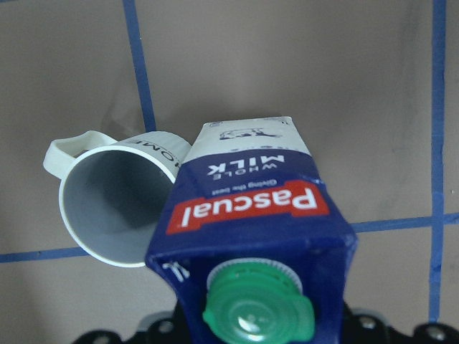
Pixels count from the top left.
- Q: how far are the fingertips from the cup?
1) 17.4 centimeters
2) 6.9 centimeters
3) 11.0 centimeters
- 1
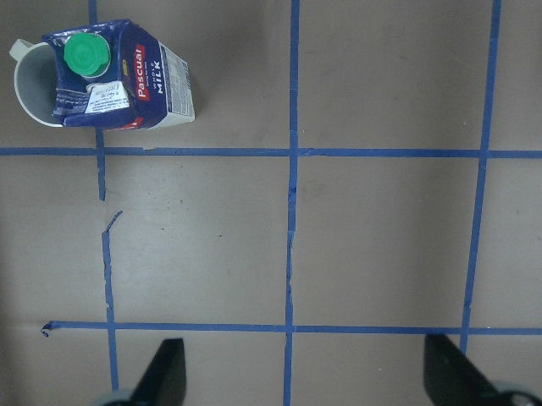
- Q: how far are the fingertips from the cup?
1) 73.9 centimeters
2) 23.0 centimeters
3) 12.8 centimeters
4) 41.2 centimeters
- 4
